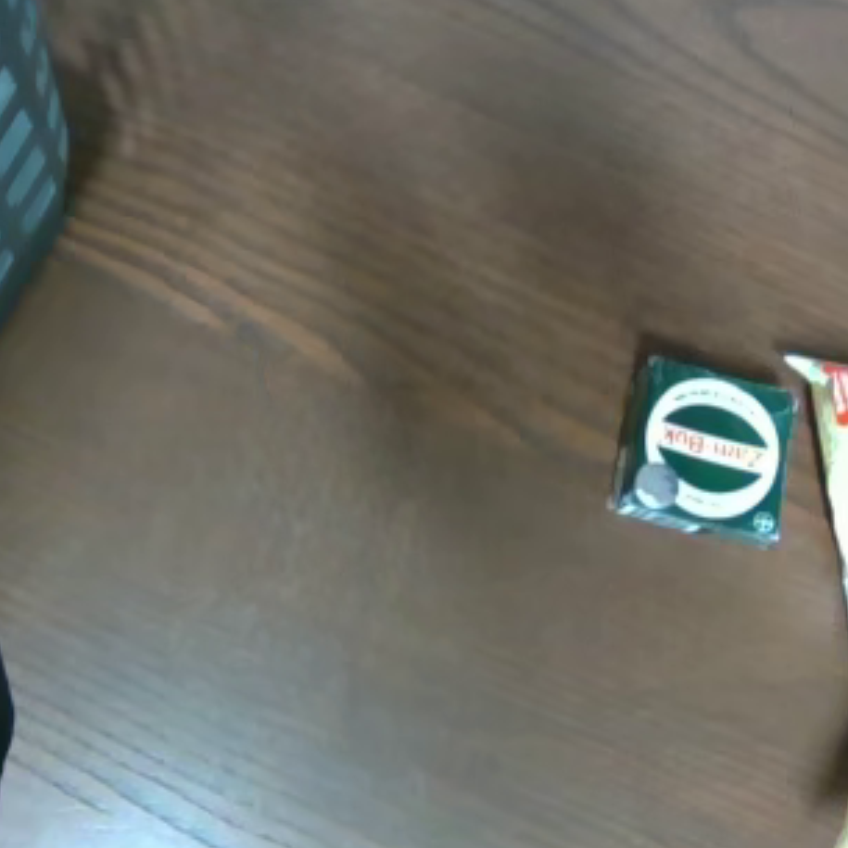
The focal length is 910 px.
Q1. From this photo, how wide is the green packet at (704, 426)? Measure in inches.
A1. 2.5 in.

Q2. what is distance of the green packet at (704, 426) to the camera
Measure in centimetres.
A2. 35.9 cm.

